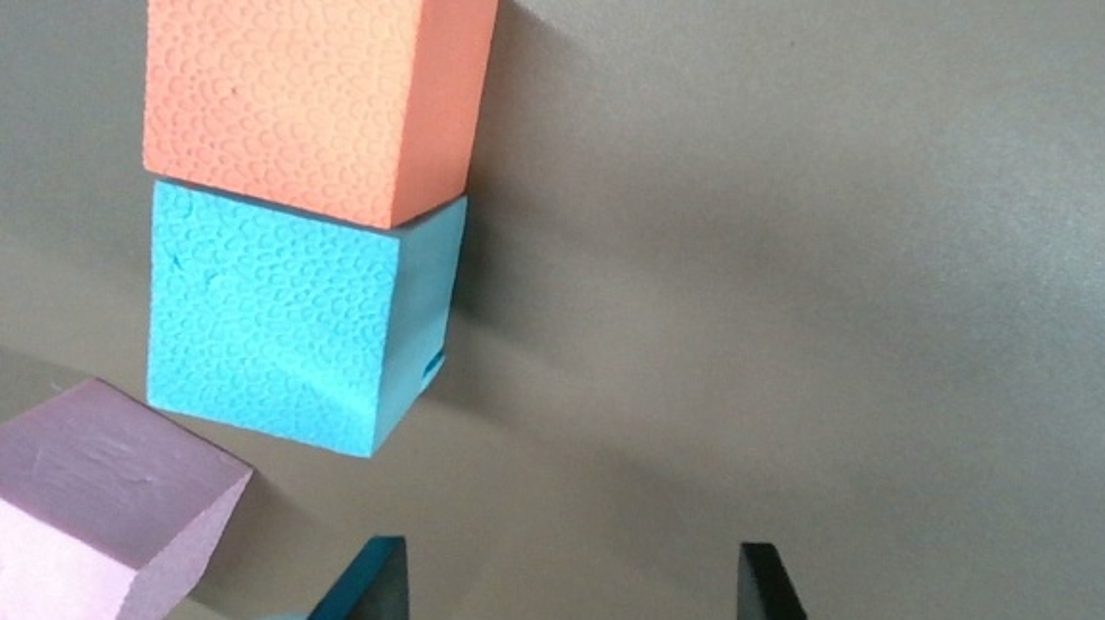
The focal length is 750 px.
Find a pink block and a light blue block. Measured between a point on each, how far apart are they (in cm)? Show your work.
Pink block: pixel (117, 498), depth ≈ 22.3 cm
Light blue block: pixel (299, 324), depth ≈ 17.7 cm
Offset across the image ≈ 9.2 cm
Depth offset = 22.3 - 17.7 = 4.6 cm
Distance = sqrt(offset across the image^2 + depth offset^2) = sqrt(9.2^2 + 4.6^2) = 10.3 cm
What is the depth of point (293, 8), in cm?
15.4
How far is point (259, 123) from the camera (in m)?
0.16
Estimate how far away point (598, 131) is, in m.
0.22
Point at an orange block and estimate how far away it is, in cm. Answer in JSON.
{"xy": [320, 48], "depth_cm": 15.6}
